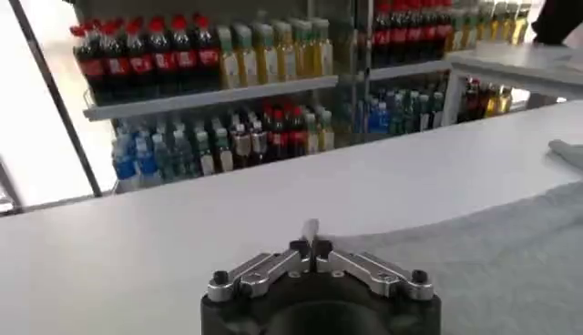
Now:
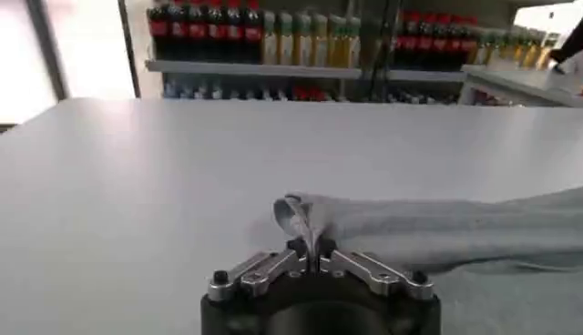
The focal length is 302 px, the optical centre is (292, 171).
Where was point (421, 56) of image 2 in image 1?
[398, 50]
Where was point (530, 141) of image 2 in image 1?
out of view
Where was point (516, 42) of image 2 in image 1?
[489, 19]
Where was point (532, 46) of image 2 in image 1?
[506, 21]
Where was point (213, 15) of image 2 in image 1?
[157, 42]
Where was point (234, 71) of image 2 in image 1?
[194, 103]
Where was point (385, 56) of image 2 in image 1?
[361, 57]
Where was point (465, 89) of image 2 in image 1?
[453, 79]
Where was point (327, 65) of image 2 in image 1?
[299, 77]
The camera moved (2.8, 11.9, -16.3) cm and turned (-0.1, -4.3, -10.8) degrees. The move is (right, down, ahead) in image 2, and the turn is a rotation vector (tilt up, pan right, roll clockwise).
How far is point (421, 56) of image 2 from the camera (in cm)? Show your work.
Match in image 1: (398, 50)
Lens distortion: small
Without the rotation = (398, 50) rotated by (0.1, 4.3, 10.8) degrees = (446, 70)
Shift in x = 446 - 421 = 25 px
Pixels from centre = 446 - 292 = 154 px
Depth = (focal length · move right - pixels from centre · move ahead) / shift = (302 · 2.8 - 154 · (-16.3)) / 25 = (845.6 - (-2510.2)) / 25 = 3355.8 / 25 = 134.2 cm
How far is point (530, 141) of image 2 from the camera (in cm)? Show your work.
Match in image 1: out of view, so can't triangulate
Depth by eye ≈ 47.8 cm
